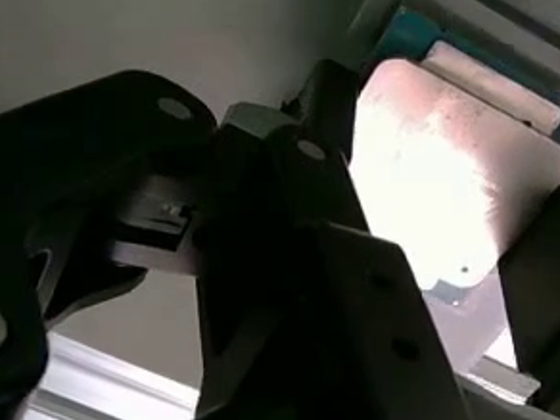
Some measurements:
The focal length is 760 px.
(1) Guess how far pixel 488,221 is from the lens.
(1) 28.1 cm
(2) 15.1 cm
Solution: 2
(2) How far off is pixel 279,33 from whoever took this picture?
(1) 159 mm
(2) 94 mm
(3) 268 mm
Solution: 1
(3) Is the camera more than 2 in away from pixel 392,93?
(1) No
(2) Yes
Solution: 2
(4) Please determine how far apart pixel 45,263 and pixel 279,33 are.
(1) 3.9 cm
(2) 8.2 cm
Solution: 2
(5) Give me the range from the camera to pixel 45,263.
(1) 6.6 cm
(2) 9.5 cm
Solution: 2
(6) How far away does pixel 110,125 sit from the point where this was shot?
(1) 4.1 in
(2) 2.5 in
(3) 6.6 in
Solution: 1
